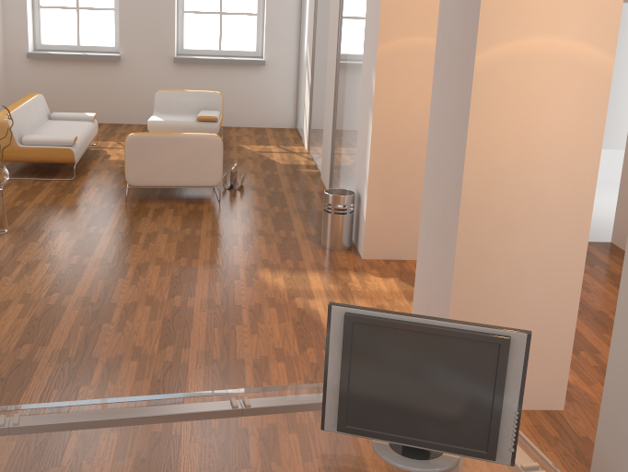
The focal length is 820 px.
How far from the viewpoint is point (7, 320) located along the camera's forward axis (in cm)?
484

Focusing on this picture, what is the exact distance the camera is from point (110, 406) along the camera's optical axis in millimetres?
2437

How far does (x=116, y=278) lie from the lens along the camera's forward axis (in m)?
5.63

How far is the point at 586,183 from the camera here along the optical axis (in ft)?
12.7

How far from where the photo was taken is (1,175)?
6.33 meters

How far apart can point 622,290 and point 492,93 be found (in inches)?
62.5

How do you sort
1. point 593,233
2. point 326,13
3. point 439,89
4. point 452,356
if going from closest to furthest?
point 452,356, point 439,89, point 326,13, point 593,233

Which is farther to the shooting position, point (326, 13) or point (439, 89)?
point (326, 13)

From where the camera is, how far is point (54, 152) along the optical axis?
8.26m

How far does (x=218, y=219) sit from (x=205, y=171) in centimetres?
65

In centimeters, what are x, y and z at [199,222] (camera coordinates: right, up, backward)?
(-100, 12, -710)

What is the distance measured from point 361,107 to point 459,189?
2.82 m

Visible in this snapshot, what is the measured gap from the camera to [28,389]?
404 centimetres

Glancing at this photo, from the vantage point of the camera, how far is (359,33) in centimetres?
680

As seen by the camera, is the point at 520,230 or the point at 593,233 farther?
the point at 593,233

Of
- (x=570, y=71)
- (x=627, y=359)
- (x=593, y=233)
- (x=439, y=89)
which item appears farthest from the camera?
(x=593, y=233)

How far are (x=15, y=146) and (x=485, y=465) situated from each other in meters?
7.05

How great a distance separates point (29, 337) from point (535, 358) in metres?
2.77

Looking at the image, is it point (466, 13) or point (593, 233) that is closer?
point (466, 13)

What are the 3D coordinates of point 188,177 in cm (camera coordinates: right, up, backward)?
(-118, 55, -762)

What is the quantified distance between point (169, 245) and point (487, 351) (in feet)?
15.1

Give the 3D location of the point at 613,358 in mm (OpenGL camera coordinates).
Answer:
(837, -341, -2353)

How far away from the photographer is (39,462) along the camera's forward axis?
2.13 metres
